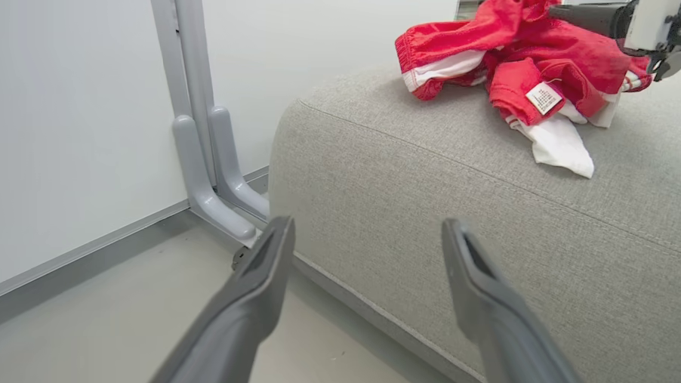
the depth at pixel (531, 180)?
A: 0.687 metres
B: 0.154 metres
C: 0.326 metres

C

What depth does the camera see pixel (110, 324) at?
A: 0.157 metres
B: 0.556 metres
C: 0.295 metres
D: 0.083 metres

B

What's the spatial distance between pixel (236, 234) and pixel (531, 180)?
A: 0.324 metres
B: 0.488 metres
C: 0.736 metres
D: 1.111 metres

B

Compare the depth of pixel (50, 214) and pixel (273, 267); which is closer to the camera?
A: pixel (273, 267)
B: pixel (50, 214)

A

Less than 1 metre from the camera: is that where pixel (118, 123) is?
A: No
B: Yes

B

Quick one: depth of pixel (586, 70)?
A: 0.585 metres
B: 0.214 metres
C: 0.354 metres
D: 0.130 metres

C

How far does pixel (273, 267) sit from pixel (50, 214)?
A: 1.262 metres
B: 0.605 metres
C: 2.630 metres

B

